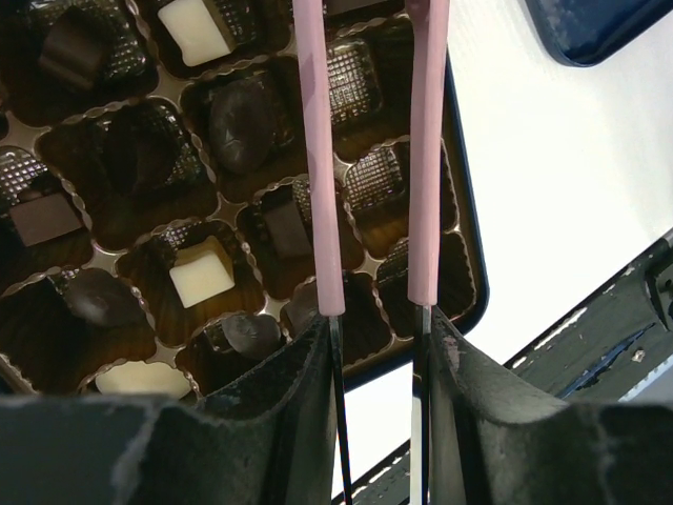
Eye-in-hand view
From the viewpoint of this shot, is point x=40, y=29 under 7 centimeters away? No.
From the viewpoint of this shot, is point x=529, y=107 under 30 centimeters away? Yes.
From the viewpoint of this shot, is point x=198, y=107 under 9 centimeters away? No.
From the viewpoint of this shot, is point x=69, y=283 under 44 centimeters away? Yes.
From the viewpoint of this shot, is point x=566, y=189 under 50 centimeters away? Yes.
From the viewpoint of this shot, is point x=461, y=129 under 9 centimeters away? No.
